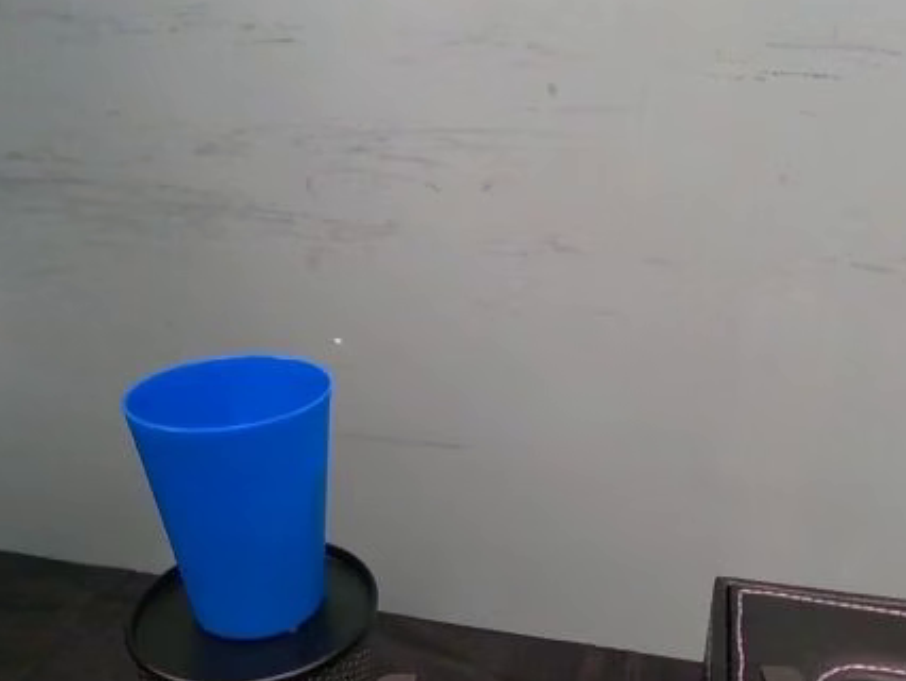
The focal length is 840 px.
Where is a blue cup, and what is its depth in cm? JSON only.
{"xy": [232, 433], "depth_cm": 23.7}
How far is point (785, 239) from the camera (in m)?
0.619
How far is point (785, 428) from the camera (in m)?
0.679
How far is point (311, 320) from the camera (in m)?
0.719
